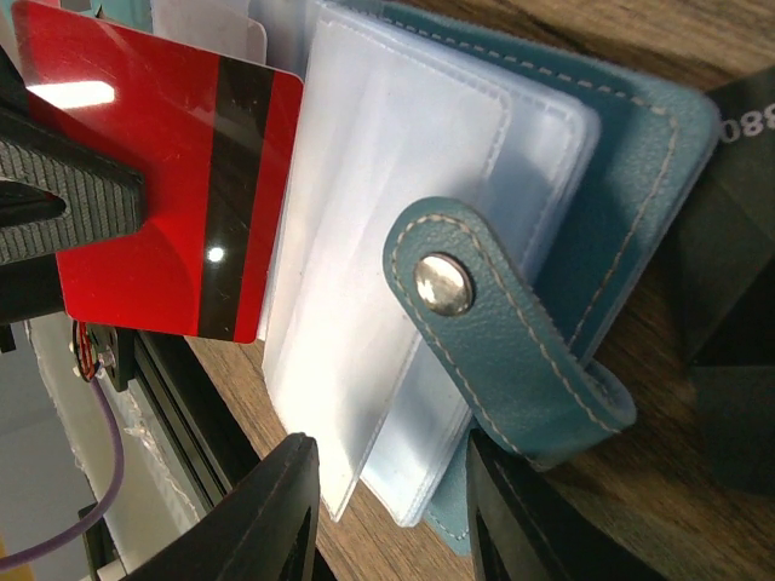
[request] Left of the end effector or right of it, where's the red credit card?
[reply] Left.
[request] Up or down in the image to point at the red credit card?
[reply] Up.
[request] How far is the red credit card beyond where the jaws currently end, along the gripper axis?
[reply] 0.038 m.
